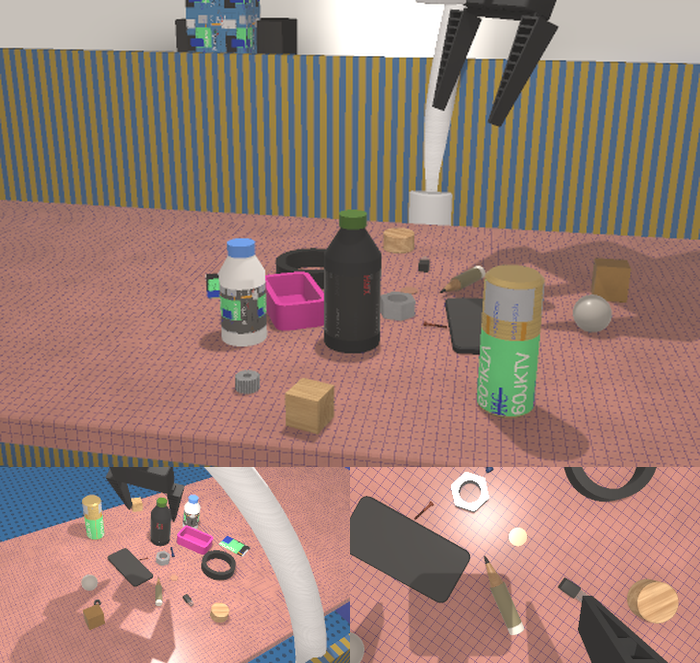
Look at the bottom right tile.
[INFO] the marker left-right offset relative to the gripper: right 3.8 centimeters
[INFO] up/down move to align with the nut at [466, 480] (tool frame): up 1.1 centimeters
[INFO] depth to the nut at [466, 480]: 33.4 centimeters
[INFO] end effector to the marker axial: 18.7 centimeters
